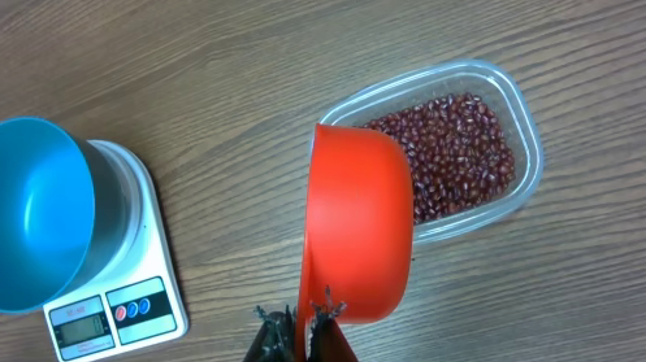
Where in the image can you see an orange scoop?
[355, 229]

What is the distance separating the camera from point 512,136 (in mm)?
311

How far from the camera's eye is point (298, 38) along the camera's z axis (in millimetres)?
416

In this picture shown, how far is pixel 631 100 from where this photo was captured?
34.1 centimetres

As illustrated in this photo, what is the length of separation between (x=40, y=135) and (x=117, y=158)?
68 millimetres

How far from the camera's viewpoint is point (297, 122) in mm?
406

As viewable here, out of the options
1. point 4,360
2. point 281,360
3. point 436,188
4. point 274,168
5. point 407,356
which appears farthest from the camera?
point 4,360

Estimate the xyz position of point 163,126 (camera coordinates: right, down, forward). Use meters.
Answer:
(-0.170, -0.058, 0.442)

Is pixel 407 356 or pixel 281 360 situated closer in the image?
pixel 281 360

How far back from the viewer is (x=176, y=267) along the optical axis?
1.380ft

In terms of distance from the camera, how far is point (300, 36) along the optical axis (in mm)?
415

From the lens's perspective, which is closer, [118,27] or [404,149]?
[404,149]

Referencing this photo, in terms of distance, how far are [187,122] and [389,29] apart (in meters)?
0.222

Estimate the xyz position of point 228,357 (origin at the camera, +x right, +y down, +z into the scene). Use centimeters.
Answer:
(-9.0, 16.8, 39.8)

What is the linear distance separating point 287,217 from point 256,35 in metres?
0.188

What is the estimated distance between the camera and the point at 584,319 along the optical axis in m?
0.332

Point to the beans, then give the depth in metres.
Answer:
(455,152), 0.333 metres

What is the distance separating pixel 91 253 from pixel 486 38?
14.98 inches

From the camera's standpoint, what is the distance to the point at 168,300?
398mm
